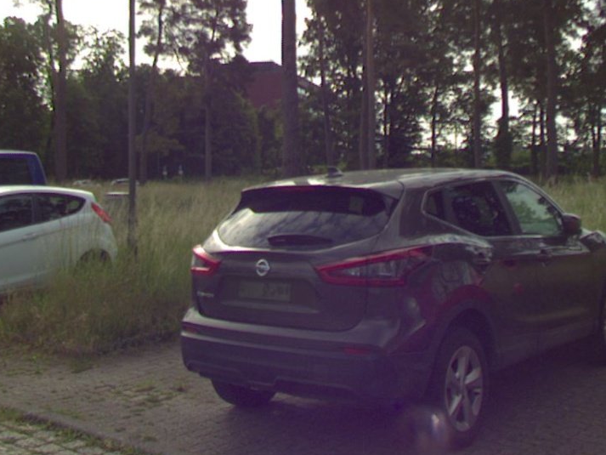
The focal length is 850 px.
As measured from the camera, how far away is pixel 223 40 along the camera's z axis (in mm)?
68063

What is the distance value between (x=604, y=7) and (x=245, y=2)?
108 feet

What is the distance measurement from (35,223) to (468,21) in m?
47.0

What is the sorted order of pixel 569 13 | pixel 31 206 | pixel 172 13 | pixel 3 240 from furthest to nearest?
pixel 172 13 > pixel 569 13 > pixel 31 206 > pixel 3 240

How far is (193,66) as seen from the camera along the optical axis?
230ft

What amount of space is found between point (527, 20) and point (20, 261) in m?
43.0

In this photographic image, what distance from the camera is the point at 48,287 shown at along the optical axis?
8.94 m

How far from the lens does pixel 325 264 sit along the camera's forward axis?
4.68m

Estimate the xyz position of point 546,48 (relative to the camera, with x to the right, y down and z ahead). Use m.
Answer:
(13.99, -10.11, 49.15)

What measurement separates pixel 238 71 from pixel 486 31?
64.2ft

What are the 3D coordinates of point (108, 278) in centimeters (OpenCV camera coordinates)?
(-209, 53, 908)

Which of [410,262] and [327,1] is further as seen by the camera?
[327,1]

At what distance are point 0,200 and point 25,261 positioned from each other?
0.77 m

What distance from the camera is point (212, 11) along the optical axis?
67.8 metres

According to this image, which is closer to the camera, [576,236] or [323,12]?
[576,236]

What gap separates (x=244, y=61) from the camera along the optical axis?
68792mm

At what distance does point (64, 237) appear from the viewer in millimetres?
8559

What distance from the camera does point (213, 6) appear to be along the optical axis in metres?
67.6

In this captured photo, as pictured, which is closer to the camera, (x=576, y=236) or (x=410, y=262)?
(x=410, y=262)

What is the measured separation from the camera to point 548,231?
6310 millimetres

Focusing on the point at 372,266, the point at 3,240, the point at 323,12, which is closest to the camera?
the point at 372,266

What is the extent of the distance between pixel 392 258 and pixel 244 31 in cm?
6719

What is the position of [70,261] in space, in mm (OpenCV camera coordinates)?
(-2900, 405, 10460)
